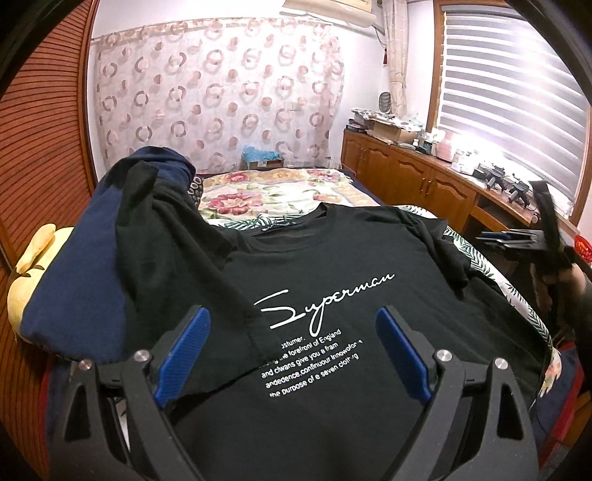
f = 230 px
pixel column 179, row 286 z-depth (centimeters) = 19.0
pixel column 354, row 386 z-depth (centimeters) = 17.0
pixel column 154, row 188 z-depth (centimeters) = 20.0
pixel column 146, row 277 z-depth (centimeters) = 14.8
